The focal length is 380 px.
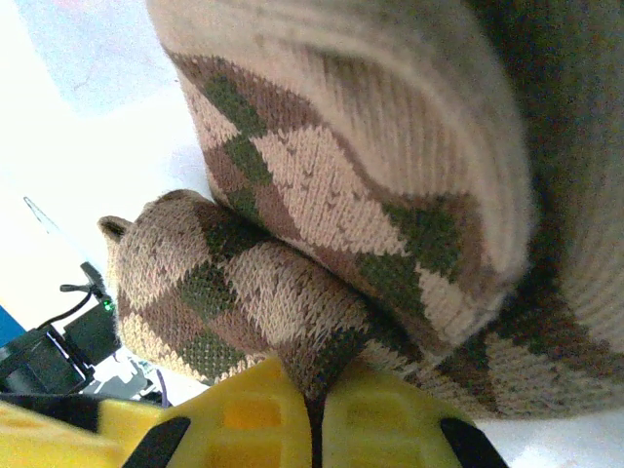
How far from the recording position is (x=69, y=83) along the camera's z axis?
6.14 inches

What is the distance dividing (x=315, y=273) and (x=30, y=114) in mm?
256

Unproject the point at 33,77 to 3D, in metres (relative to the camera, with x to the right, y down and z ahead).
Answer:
(-0.138, -0.078, 0.189)

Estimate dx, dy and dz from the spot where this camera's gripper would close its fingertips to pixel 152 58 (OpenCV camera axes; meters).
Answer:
(-0.043, -0.080, 0.006)

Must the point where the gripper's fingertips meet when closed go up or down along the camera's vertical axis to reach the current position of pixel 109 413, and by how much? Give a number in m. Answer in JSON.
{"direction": "down", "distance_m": 0.041}

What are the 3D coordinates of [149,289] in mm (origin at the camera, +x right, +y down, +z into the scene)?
(-37, 13, 87)

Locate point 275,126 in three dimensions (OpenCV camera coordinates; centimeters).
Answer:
(-0.6, -1.9, 6.7)

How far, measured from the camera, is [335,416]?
0.204ft

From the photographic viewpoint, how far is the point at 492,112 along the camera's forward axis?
4.8cm

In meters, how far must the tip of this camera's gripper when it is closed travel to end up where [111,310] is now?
0.436

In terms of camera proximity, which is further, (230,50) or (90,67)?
(90,67)

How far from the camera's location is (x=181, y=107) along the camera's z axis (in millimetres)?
103

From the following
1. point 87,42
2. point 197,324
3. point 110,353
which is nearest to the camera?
point 197,324

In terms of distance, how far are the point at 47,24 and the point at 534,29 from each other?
162mm

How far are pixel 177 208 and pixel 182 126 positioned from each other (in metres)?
0.032

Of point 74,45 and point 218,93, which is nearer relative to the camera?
point 218,93

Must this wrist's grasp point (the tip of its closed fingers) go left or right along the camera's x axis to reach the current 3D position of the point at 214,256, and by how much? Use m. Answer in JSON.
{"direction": "left", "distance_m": 0.022}

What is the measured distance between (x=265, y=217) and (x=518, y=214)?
50 mm

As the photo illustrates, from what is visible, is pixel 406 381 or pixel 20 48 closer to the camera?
pixel 406 381

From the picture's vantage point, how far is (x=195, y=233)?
0.087 metres

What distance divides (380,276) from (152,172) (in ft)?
0.367

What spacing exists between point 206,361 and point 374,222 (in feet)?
0.168

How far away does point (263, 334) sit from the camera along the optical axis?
8.0 cm

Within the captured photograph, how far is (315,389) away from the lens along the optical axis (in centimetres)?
7.1

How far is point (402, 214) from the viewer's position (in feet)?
0.199

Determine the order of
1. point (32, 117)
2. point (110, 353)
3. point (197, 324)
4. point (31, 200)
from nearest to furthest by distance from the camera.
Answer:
point (197, 324) → point (32, 117) → point (110, 353) → point (31, 200)

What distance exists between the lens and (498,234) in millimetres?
56
